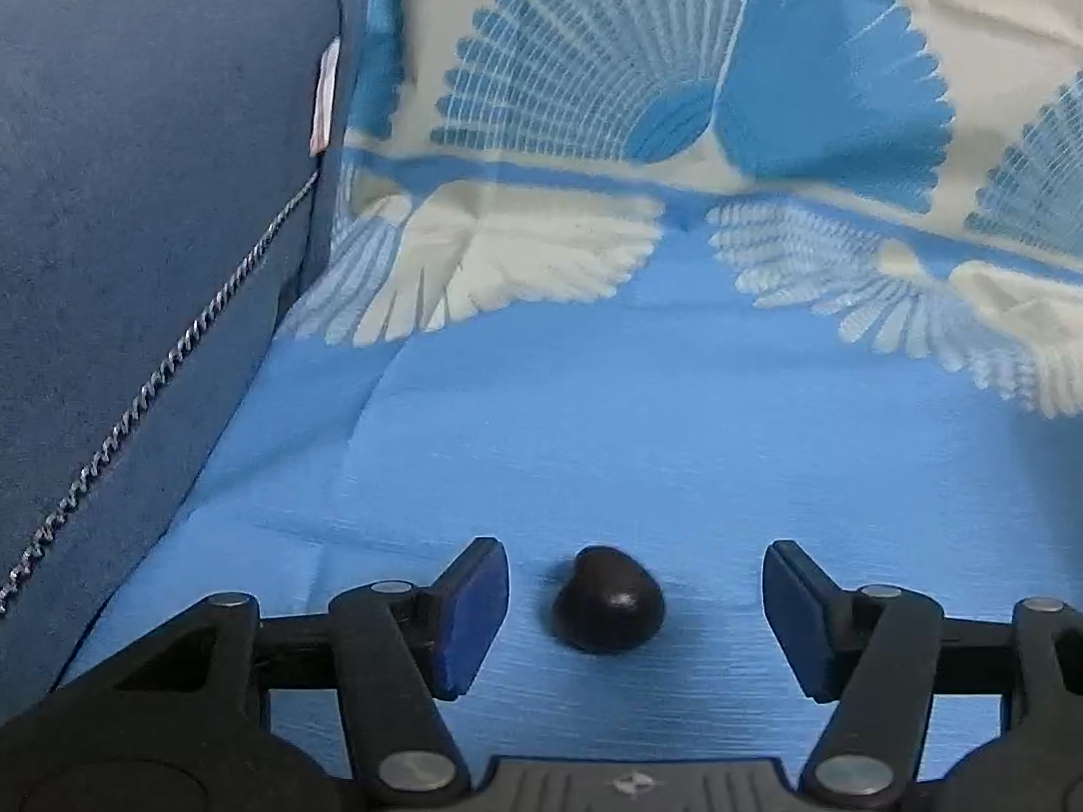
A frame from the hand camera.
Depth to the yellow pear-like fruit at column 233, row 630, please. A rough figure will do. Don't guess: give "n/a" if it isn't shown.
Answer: n/a
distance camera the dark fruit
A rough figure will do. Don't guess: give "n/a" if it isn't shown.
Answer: 0.18 metres.
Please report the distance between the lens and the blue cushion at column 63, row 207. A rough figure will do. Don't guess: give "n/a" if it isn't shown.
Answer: 0.14 metres.
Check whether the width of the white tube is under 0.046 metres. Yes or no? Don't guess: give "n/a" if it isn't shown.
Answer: n/a
